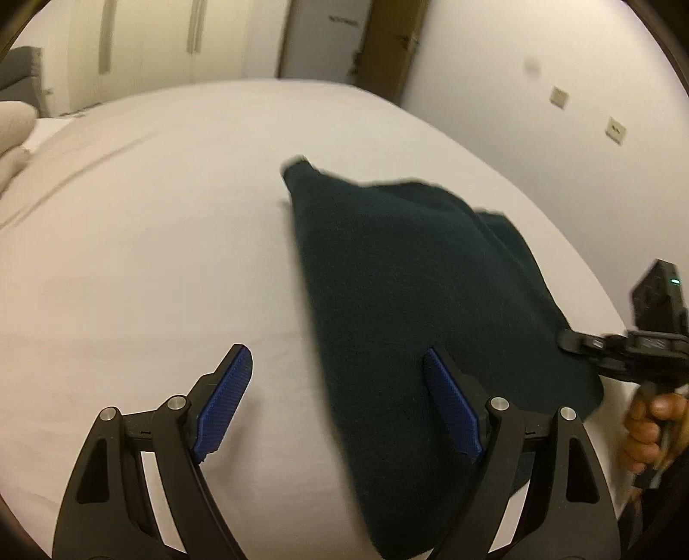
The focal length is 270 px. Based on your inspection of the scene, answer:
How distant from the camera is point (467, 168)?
0.469 m

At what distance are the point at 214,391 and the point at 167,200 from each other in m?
0.269

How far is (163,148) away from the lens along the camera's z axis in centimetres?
34.8

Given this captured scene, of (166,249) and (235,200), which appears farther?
(235,200)

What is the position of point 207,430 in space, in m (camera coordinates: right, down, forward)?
(-0.041, 0.047, 0.066)

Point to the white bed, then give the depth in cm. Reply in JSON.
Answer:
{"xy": [150, 237], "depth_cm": 21.1}

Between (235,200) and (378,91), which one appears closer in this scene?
(235,200)

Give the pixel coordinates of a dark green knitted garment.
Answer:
[409, 280]

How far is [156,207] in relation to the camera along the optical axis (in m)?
0.241

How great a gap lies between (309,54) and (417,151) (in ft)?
10.111

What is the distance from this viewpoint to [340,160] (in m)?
0.376

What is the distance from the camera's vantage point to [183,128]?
0.419 m

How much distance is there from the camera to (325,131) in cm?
47.2

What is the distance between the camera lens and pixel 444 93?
1.529m

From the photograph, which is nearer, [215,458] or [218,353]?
[215,458]

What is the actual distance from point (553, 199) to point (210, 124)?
1.524 m

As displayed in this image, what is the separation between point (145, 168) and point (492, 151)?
173.5cm

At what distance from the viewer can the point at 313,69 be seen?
2.469 meters

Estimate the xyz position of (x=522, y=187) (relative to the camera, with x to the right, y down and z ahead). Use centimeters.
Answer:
(104.6, -53.2, 119.1)
